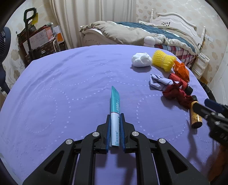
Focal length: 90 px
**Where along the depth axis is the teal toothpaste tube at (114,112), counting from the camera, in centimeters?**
11.6 cm.

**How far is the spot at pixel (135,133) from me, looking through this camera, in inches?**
2.9 in.

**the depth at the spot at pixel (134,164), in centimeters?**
8.5 cm.

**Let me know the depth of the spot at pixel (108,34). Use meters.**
0.513 m.

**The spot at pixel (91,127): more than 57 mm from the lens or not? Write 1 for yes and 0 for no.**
1

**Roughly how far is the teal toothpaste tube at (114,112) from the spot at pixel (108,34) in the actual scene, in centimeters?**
60.7 cm.

